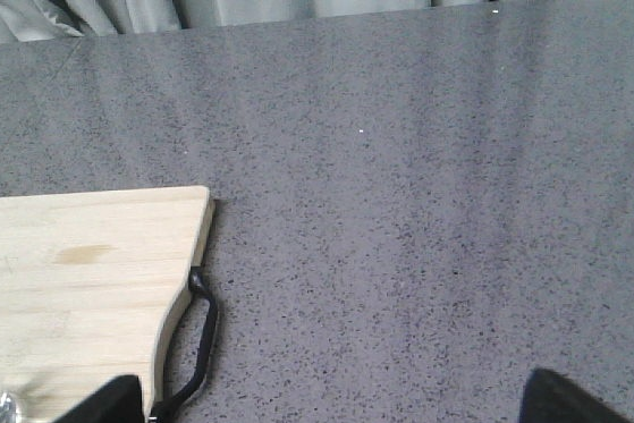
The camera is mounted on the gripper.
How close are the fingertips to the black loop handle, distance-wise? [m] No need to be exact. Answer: approx. 0.20 meters
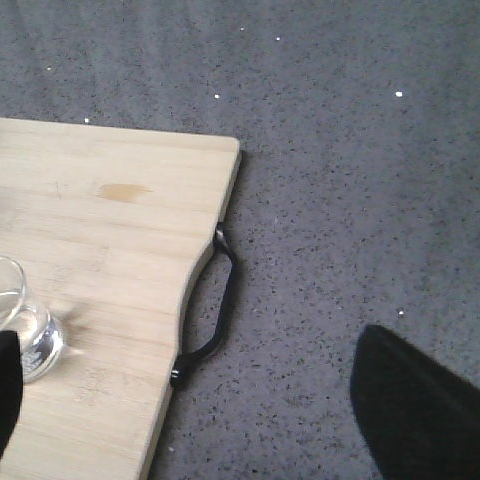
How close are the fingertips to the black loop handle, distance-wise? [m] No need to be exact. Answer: approx. 0.16 meters
